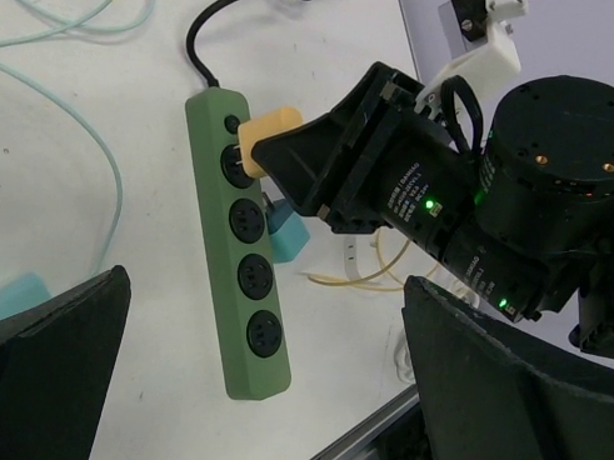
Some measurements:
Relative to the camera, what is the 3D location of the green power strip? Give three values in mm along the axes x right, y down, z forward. (-43, -23, 384)
